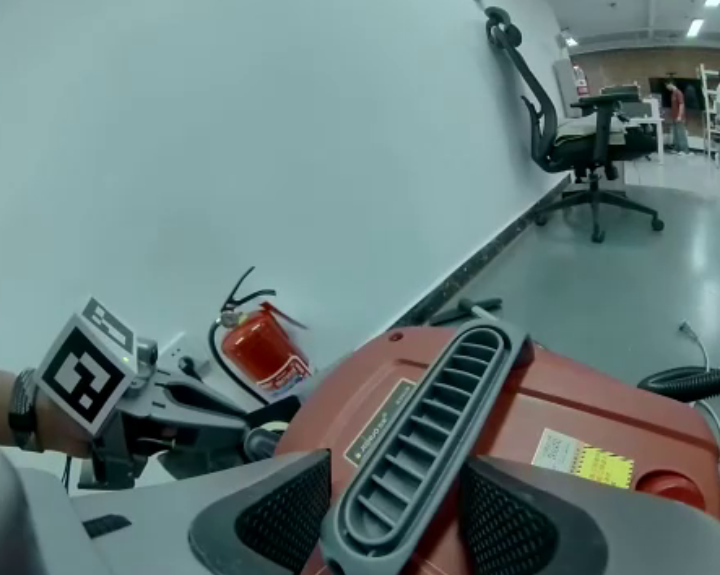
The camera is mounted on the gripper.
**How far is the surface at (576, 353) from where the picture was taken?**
48.9 cm

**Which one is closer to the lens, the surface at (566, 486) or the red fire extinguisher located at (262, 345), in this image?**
the surface at (566, 486)

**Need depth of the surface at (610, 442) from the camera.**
6.2 cm

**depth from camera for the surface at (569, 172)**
156.3 cm

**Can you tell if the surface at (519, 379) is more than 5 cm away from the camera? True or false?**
true

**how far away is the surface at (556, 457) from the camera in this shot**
7.0 cm

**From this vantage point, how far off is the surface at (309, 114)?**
57.8 cm

